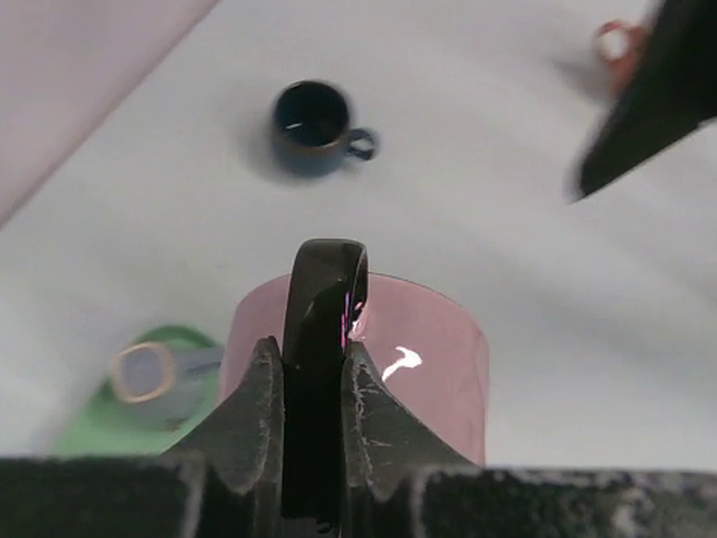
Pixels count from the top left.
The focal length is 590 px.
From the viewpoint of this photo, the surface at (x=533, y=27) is 694 millimeters away.
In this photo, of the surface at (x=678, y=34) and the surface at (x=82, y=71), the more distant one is the surface at (x=82, y=71).
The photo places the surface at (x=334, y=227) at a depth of 581 millimeters.
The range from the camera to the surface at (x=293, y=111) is 581 millimeters.
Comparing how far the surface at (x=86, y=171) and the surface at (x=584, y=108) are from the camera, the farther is the surface at (x=584, y=108).
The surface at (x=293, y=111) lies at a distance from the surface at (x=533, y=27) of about 313 millimeters.
